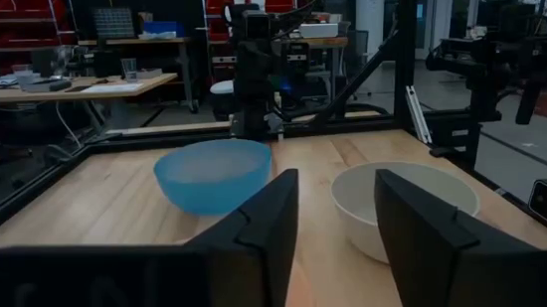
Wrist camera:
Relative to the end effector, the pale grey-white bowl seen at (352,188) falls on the right.
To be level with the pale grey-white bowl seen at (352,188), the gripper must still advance 30 cm.
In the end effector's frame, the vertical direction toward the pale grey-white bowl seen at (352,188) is down.
